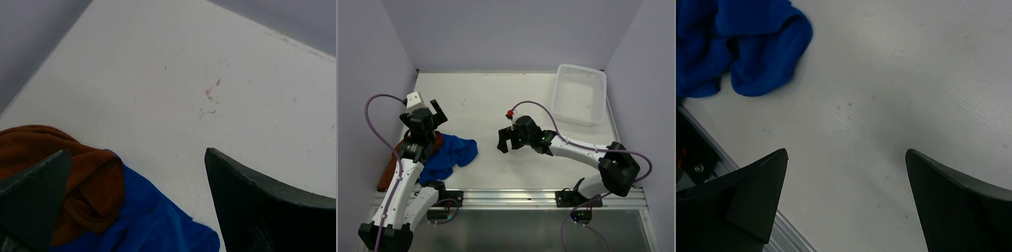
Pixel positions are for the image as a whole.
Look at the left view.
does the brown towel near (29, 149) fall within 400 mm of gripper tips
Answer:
yep
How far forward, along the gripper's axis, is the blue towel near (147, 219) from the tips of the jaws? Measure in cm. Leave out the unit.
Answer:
1.2
